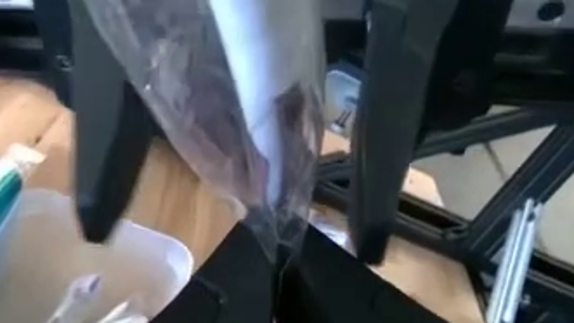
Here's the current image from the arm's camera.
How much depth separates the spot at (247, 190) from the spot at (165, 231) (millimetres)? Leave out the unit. 409
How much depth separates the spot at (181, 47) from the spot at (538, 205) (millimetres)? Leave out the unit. 570
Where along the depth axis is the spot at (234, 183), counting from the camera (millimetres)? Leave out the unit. 96
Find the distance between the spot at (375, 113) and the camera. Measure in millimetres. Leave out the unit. 96
